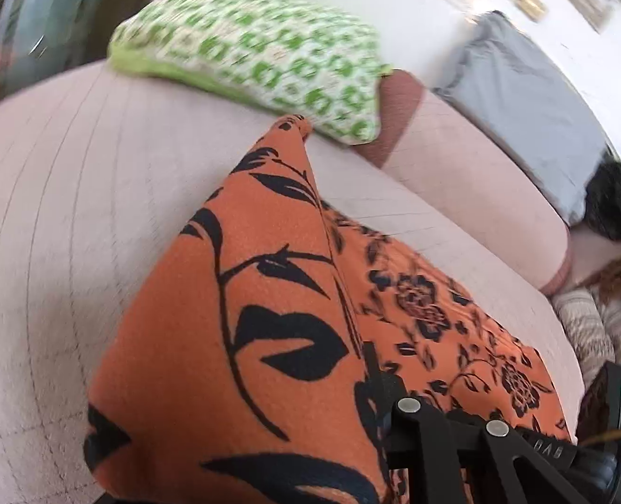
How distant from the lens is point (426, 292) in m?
0.289

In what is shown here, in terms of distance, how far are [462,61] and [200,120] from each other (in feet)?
2.233

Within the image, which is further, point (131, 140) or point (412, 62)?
point (412, 62)

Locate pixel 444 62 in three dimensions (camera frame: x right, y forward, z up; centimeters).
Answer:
(37.1, 65.5, 56.6)

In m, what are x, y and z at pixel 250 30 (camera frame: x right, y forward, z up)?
(-0.102, 0.356, 0.351)

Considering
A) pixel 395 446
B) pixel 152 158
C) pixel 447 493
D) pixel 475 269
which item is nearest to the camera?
pixel 447 493

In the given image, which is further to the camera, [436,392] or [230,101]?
[230,101]

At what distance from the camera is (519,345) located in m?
0.324

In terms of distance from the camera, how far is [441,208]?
2.018ft

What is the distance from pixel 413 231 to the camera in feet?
1.446

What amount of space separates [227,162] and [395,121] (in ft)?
1.302

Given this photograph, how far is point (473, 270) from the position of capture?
46.5 cm

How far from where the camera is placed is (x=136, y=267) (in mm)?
182

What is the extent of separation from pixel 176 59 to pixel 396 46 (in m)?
0.629

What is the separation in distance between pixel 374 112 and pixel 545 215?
1.897 ft

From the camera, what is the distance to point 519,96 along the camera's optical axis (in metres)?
0.551

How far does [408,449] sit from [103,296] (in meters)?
0.188

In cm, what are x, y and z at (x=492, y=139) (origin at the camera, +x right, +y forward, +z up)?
(47.1, 62.4, 31.2)

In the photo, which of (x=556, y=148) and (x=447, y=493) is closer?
(x=447, y=493)

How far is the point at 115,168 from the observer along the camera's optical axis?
234 millimetres

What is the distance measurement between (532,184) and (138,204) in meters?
0.882

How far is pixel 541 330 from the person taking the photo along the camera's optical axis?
0.469 m

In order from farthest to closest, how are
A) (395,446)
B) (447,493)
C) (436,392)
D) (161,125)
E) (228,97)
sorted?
(228,97), (161,125), (436,392), (395,446), (447,493)
